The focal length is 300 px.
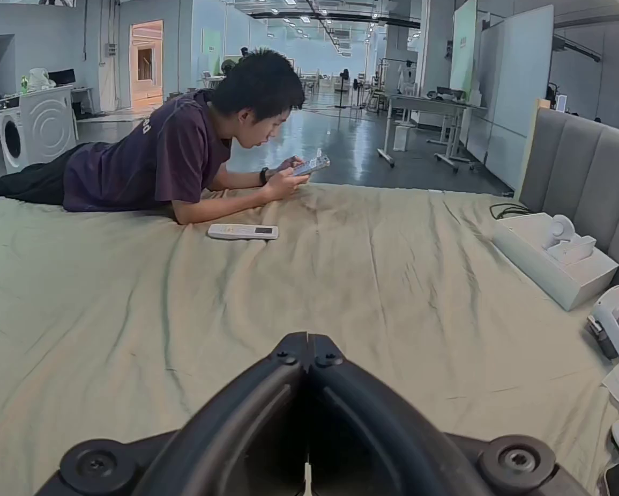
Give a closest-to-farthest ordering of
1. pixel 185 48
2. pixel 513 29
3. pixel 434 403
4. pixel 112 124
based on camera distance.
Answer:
pixel 434 403
pixel 513 29
pixel 112 124
pixel 185 48

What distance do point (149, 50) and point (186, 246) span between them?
7779 millimetres

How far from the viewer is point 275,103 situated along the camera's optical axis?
25.99 inches

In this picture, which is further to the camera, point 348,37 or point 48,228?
point 348,37

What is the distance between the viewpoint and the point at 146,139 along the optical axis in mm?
636

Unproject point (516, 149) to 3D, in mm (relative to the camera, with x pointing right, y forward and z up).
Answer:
(1979, 2367, 871)

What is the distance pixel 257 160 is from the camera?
2.970 m

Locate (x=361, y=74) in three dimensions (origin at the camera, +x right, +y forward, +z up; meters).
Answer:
(1.122, 5.674, 3.612)

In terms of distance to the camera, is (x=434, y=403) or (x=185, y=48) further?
(x=185, y=48)

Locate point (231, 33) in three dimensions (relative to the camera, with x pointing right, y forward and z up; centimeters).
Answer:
(-181.4, 567.6, 485.9)

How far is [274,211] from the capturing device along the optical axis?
78.6 centimetres

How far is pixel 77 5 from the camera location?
4079 millimetres

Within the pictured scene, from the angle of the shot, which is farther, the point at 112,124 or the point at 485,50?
the point at 112,124

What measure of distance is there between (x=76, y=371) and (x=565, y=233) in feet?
2.941

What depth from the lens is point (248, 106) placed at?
0.657 m

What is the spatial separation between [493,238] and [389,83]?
6.219 metres

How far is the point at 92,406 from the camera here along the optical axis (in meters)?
0.280

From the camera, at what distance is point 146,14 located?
16.327ft

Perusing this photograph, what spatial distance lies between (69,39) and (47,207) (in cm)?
764.6

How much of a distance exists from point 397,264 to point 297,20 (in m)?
7.023

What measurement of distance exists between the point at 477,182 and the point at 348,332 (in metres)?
2.887

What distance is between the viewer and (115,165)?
2.249 feet

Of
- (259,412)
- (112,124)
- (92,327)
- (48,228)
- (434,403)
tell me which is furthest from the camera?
(112,124)
